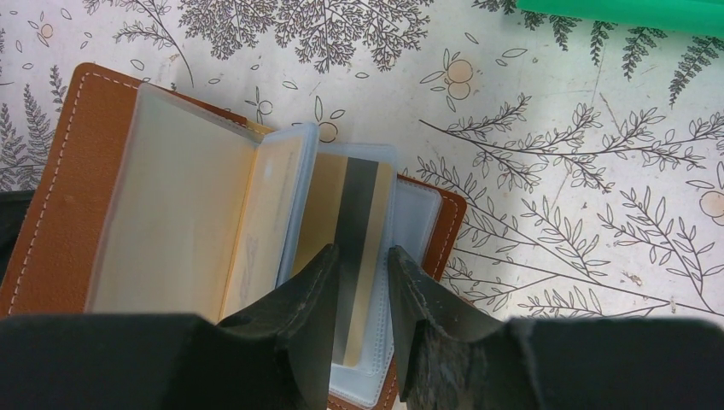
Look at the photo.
sensor-to-spot at pixel x=695, y=191 distance	5.3 inches.
depth at the spot at pixel x=203, y=279	5.4 inches.
the spot at pixel x=298, y=340 z-depth	2.5 inches.
the spot at pixel x=65, y=140 distance from lens	4.8 inches.
real distance the spot at pixel x=298, y=340 to the spot at pixel x=695, y=191	6.0 inches.
the spot at pixel x=92, y=178 depth (from camera)	4.8 inches.
